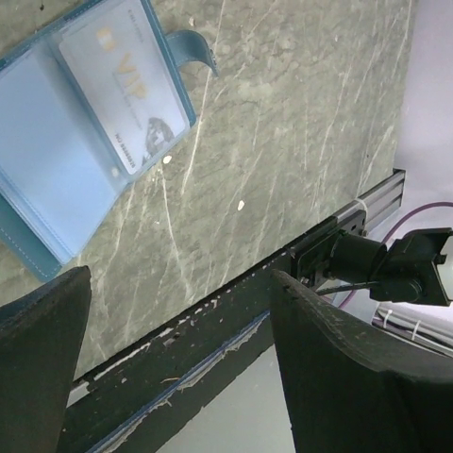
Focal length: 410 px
Using clock directions with 12 straight ahead, is the blue card holder at (20, 142) nearer 9 o'clock or 3 o'clock for someone in front of the camera facing it?
3 o'clock.
Gust hitting the blue card holder at (20, 142) on its centre-facing side: would it move left or right in the photo?
Left.
